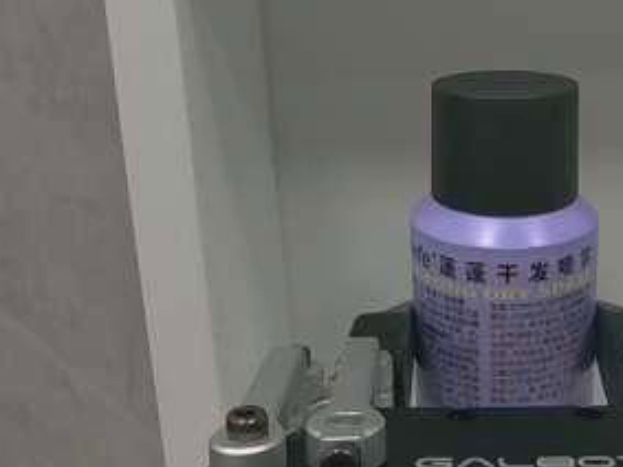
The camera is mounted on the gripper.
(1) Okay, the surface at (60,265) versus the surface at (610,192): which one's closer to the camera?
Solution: the surface at (610,192)
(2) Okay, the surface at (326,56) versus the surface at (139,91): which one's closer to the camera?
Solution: the surface at (139,91)
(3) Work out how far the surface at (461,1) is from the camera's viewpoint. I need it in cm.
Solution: 26.9 centimetres
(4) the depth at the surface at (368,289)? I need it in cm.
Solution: 30.4 centimetres
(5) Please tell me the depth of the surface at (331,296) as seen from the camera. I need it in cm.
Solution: 30.7 centimetres
